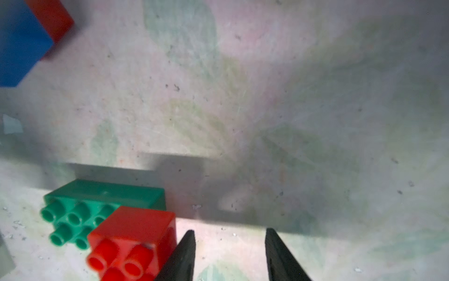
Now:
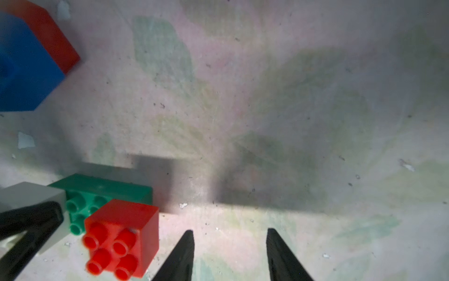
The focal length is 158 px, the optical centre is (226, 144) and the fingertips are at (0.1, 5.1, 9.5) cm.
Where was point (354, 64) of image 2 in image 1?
[430, 41]
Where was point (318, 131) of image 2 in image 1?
[369, 126]
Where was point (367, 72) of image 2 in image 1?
[446, 52]
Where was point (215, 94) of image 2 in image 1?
[243, 75]
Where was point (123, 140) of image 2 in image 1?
[127, 129]
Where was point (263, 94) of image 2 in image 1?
[305, 77]
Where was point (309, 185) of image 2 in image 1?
[350, 191]
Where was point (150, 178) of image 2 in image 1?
[160, 176]
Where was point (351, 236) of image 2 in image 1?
[391, 251]
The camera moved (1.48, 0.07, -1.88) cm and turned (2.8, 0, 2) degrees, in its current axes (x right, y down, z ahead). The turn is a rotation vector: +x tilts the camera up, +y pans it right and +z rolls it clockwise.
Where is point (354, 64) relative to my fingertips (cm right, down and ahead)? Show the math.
Match in image 1: (430, 41)
Lens distortion: small
With the camera's turn undone = (430, 41) rotated by (-2.8, 0, -2) degrees = (420, 45)
Parallax in x = 420 - 354 = 66 px
Pixels from centre = 420 - 226 = 194 px
Depth = (focal length * move right - pixels from centre * move ahead) / parallax = (158 * 1.48 - 194 * (-1.88)) / 66 = (233.84 - (-364.72)) / 66 = 598.56 / 66 = 9.1 cm
Right of the camera ~ 7.3 cm
Down from the camera ~ -4.3 cm
From the fingertips = (right, down, depth) - fingertips = (7.3, -4.3, 9.1) - (0.1, 5.1, 9.5) = (7.2, -9.4, -0.4) cm
Between the fingers? no
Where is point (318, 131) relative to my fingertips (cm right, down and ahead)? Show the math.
Match in image 1: (369, 126)
Lens distortion: small
With the camera's turn undone = (369, 126) rotated by (-2.8, 0, -2) degrees = (368, 129)
Parallax in x = 368 - 318 = 50 px
Pixels from centre = 368 - 226 = 142 px
Depth = (focal length * move right - pixels from centre * move ahead) / parallax = (158 * 1.48 - 142 * (-1.88)) / 50 = (233.84 - (-266.96)) / 50 = 500.8 / 50 = 10.0 cm
Right of the camera = (x - centre x) * depth / focal length = (318 - 226) * 10.0 / 158 = 5.8 cm
Down from the camera = (y - centre y) * depth / focal length = (131 - 144) * 10.0 / 158 = -0.8 cm
From the fingertips = (right, down, depth) - fingertips = (5.8, -0.8, 10.0) - (0.1, 5.1, 9.5) = (5.7, -5.9, 0.5) cm
Between the fingers? no
